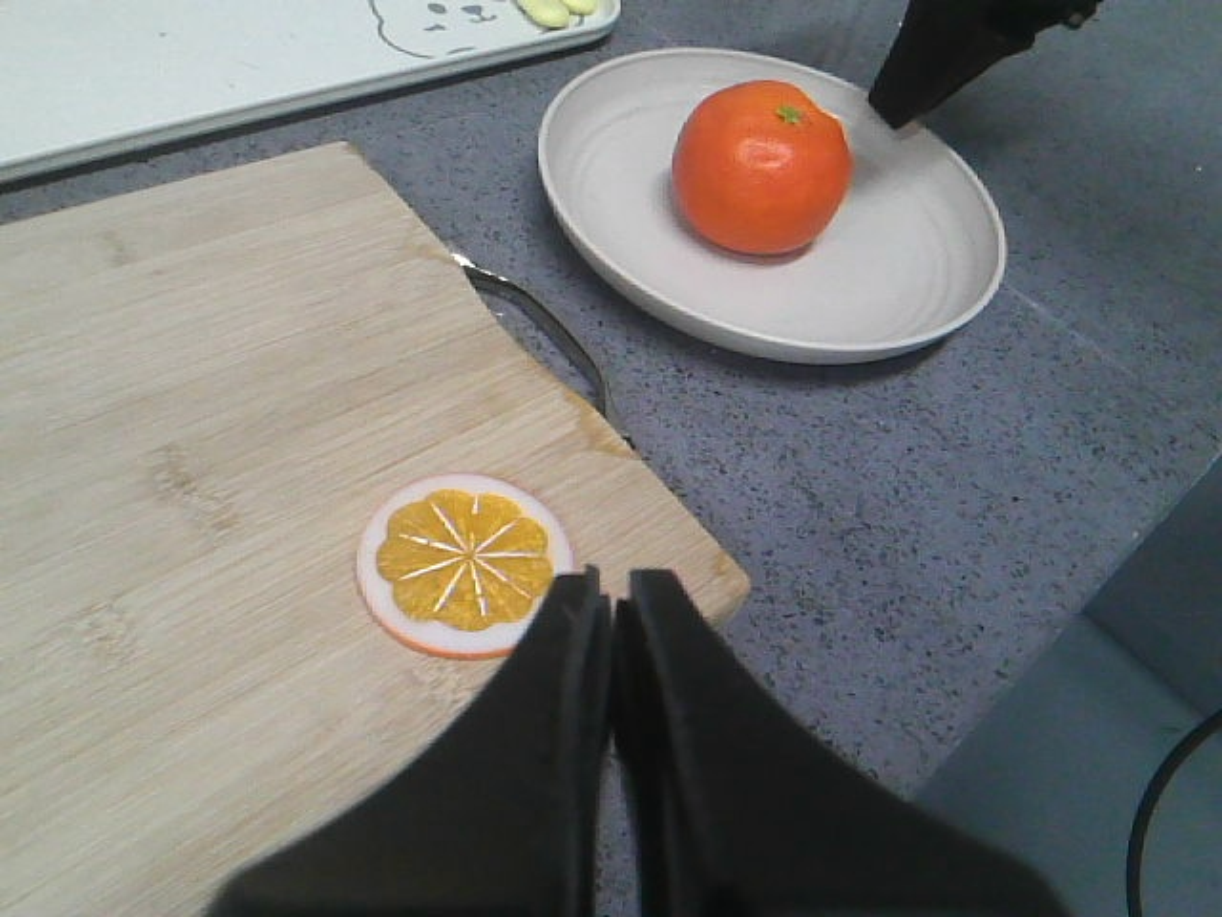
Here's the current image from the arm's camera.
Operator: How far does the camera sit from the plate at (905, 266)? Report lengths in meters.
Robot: 0.411 m
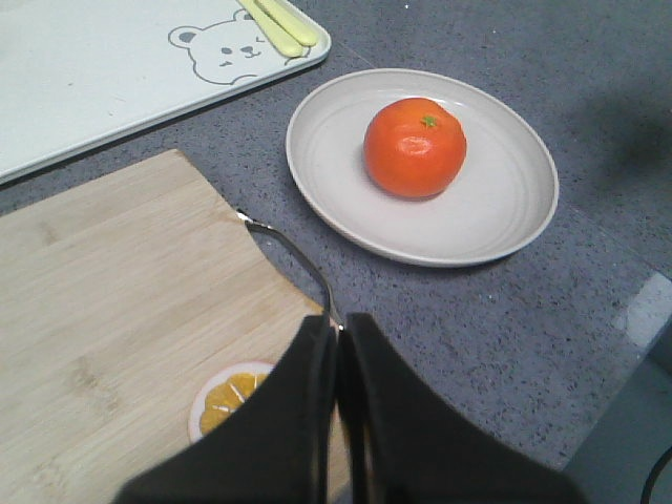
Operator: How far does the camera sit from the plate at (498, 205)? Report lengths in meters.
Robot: 0.385 m
